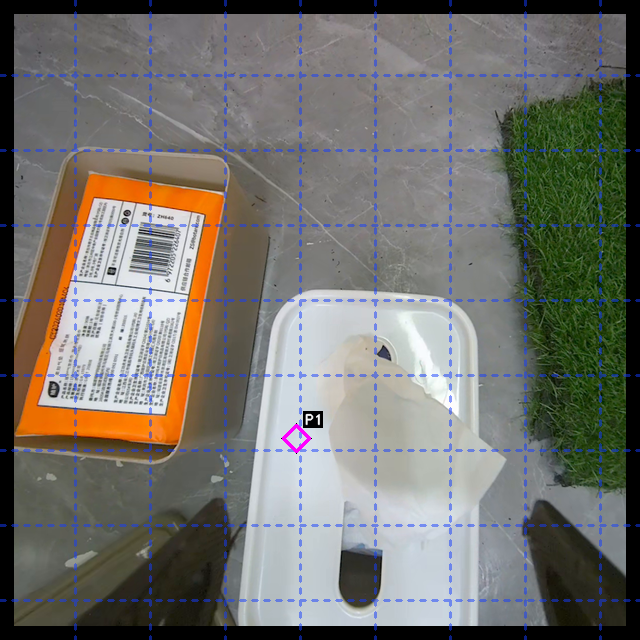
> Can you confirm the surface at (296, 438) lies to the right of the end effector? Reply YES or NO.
NO.
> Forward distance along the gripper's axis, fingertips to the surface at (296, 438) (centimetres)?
The fingertips would come level with the surface at (296, 438) after a forward move of 8.9 cm.
